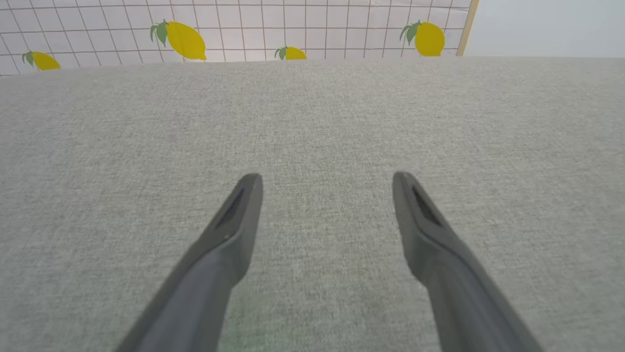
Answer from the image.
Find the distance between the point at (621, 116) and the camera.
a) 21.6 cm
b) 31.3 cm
a)
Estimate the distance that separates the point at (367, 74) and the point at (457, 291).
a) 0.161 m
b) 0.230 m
b)
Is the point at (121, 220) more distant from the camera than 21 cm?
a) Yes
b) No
b)
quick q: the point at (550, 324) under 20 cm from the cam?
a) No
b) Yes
b)
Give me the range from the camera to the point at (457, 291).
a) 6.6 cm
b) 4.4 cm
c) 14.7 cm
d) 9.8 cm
a)
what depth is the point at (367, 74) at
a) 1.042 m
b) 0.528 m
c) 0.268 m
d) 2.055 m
c)
